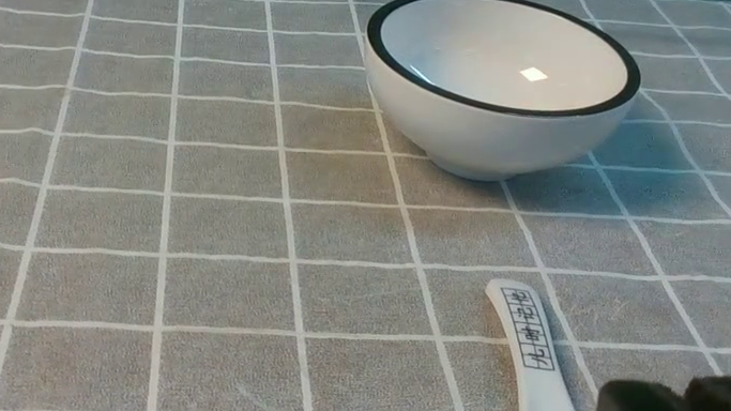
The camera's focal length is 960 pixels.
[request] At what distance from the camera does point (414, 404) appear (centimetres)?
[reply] Point (414, 404) sits 30.8 centimetres from the camera.
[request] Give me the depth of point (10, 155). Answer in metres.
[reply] From the viewpoint of this photo, point (10, 155) is 0.382 metres away.
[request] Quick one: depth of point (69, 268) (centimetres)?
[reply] Point (69, 268) lies at roughly 33.3 centimetres from the camera.
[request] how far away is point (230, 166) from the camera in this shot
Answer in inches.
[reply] The distance between the lens and point (230, 166) is 15.8 inches.
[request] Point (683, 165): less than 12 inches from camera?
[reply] no
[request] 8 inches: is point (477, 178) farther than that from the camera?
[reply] yes
